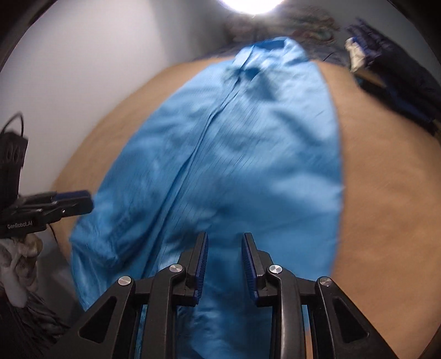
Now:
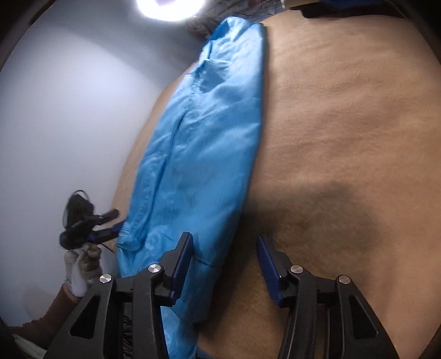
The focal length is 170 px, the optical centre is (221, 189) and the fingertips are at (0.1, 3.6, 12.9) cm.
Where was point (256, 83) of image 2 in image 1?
[338, 138]
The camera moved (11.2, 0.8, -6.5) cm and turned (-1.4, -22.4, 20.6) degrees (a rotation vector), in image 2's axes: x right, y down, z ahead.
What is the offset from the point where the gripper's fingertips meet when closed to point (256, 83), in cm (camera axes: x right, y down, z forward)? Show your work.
Match in image 1: (338, 138)
Lens distortion: too large to triangulate
Estimated depth ~ 16.6 cm
Right of the camera ~ 4.0 cm
Down from the camera ~ -12.3 cm
From the fingertips = (right, down, depth) - fingertips = (4.0, -12.3, 16.6) - (0.1, 3.6, 12.9) = (3.9, -15.9, 3.7) cm
Would the fingertips close on that exact spot? no
